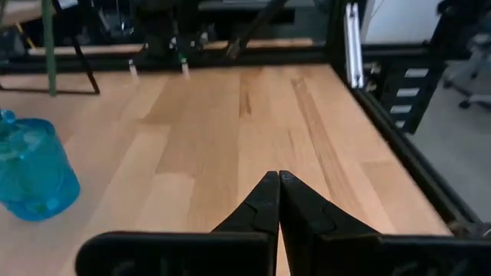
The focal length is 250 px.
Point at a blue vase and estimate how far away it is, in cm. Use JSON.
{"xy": [31, 172], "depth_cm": 20.8}
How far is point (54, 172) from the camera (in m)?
0.228
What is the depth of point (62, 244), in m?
0.219
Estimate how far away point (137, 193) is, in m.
0.263
